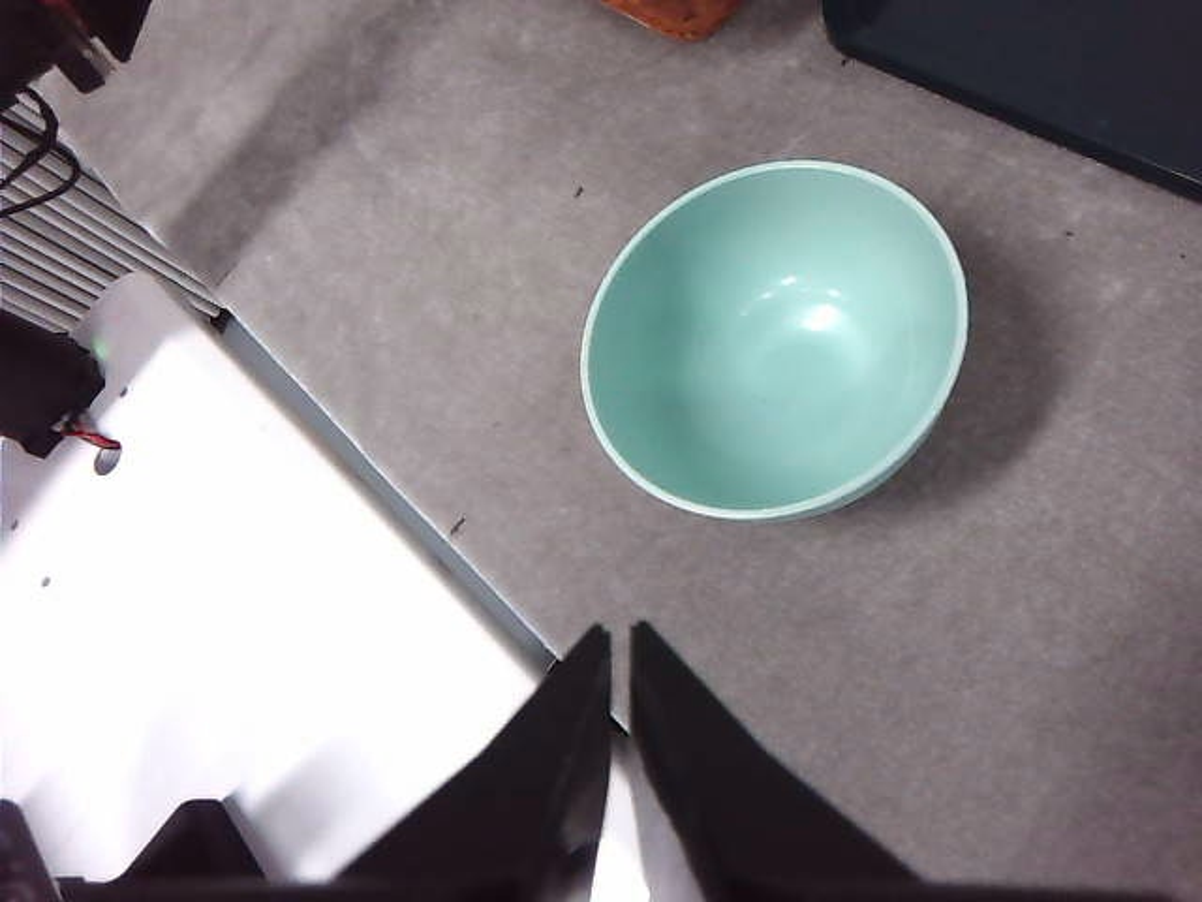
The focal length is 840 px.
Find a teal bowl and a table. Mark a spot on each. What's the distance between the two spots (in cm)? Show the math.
Teal bowl: at (774, 339), depth ≈ 31.2 cm
Table: at (1052, 622), depth ≈ 25.3 cm
Offset across the image ≈ 11.6 cm
Depth offset = 31.2 − 25.3 = 5.9 cm
Total distance = √(offset across the image² + depth offset²) = √(11.6² + 5.9²) = 13.0 cm
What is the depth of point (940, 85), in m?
0.321
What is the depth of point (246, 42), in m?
0.525
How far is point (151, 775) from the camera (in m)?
0.371
